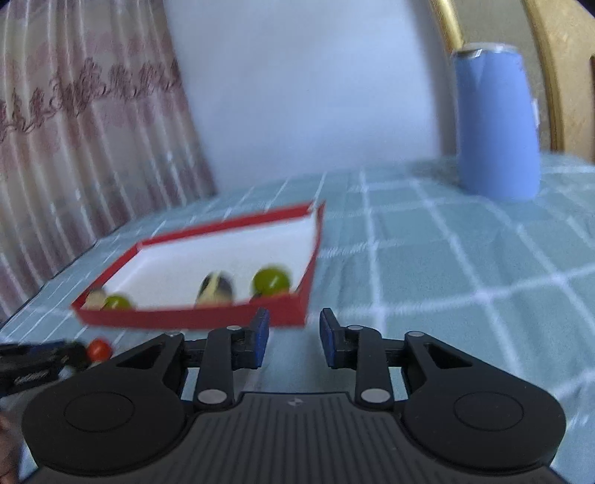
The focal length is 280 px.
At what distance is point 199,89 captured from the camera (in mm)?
1174

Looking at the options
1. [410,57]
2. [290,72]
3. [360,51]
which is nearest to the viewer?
[410,57]

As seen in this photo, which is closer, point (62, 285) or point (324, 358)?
point (324, 358)

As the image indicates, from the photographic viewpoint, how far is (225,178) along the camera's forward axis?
138.7cm

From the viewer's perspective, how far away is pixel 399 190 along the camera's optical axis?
0.43 m

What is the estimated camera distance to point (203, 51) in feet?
3.45

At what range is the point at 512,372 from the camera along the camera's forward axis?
4.72 inches

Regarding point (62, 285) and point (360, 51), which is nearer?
point (62, 285)

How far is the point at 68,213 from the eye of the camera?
2.733 feet

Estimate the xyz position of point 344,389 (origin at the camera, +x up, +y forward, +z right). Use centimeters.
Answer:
(-8.7, 15.5, 3.1)

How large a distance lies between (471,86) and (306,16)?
0.90 meters

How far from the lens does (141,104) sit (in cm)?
107.4

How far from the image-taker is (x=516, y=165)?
0.931ft

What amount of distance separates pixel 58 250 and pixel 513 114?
135.6 cm

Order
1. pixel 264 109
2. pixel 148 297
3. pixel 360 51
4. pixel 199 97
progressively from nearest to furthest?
pixel 148 297 < pixel 360 51 < pixel 264 109 < pixel 199 97

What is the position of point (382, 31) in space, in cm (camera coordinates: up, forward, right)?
(78.6, 74.5, 31.9)

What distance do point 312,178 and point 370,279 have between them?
0.43 metres

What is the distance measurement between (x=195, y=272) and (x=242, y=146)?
41.14 inches

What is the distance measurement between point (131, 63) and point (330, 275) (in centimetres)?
144.0

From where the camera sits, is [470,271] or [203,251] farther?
[203,251]

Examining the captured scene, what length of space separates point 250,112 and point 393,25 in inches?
28.44

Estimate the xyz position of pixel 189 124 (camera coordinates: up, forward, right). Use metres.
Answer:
(0.652, 1.289, -0.548)

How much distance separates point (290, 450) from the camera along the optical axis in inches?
1.64
